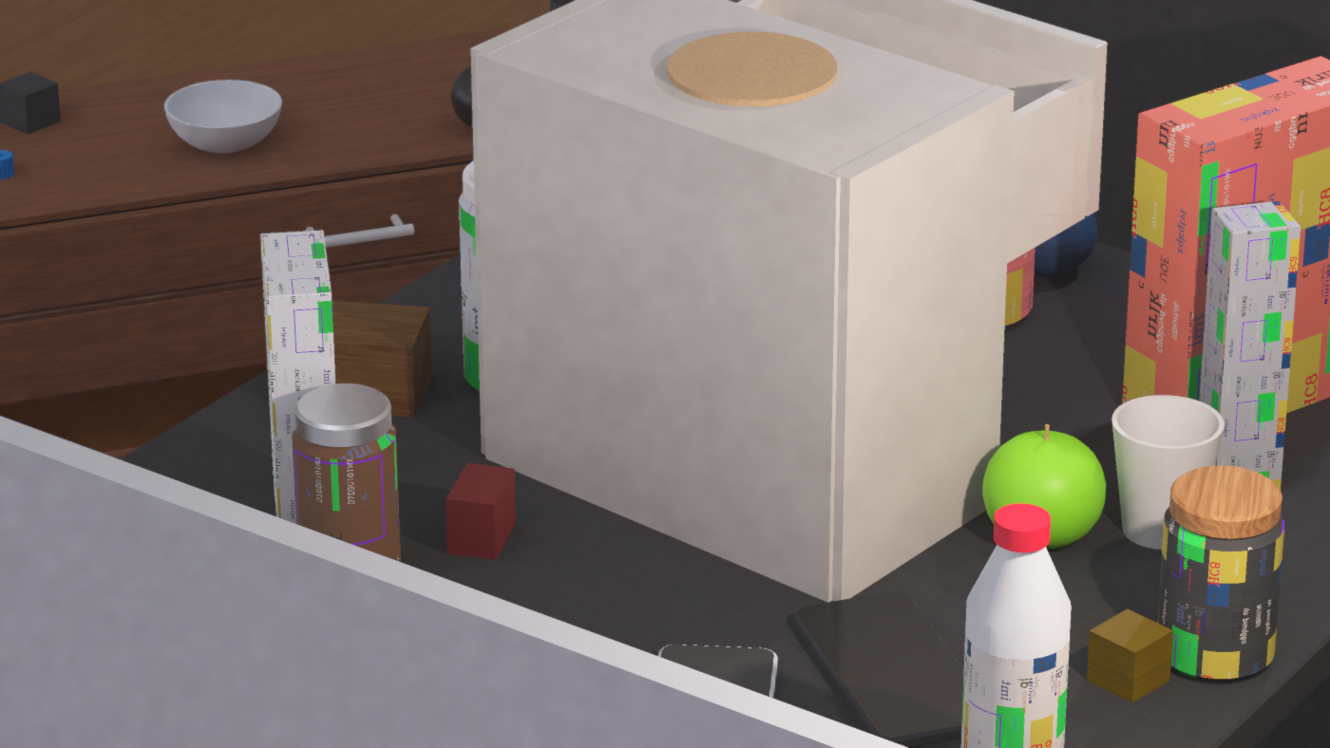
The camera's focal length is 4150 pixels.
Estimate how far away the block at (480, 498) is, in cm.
263.3
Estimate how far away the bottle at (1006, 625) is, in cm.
221.6
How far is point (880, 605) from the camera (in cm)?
245.4
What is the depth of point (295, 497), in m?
2.46
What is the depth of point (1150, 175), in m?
2.58
